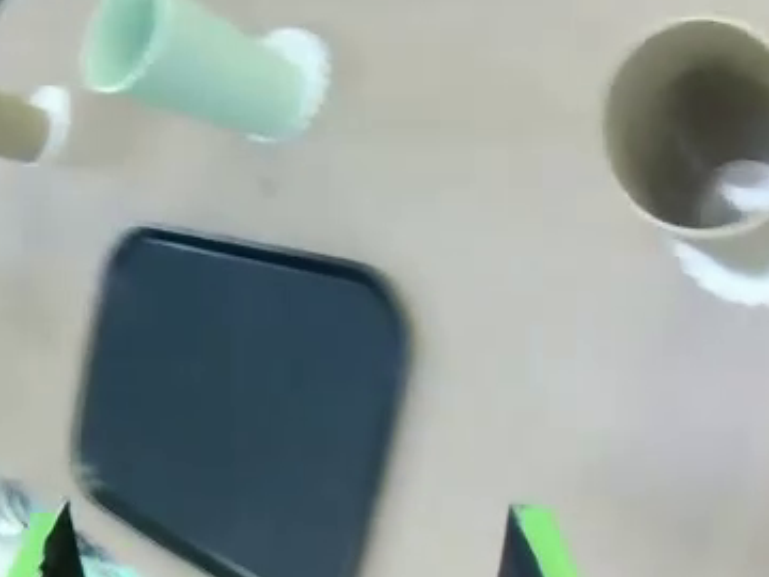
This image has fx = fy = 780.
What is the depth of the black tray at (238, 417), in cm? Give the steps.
True span ~ 26.3 cm
Edges: (199, 569), (273, 248)
Apparent span = sqrt((273 - 199)**2 + (569 - 248)**2) = 329 px
Distance from the camera = focal length * true span / apparent span = 780 * 26.3 / 329 = 62.4 cm
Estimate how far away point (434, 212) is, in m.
0.505
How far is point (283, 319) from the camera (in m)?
0.581
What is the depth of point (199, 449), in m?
0.629
